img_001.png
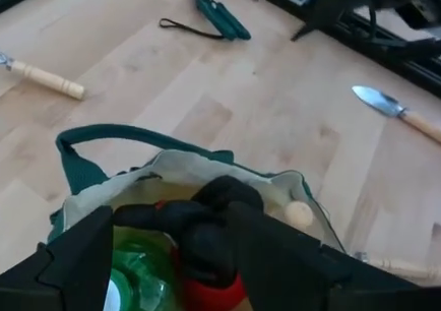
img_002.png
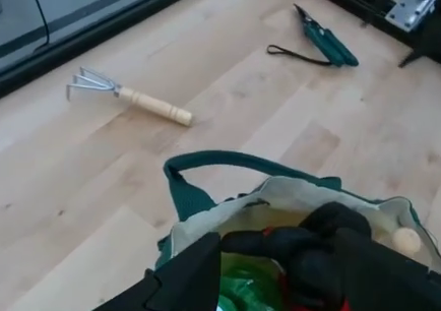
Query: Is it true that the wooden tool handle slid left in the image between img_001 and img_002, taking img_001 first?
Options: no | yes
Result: no
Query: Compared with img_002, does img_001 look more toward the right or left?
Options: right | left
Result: right
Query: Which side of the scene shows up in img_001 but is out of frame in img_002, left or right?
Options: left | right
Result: right
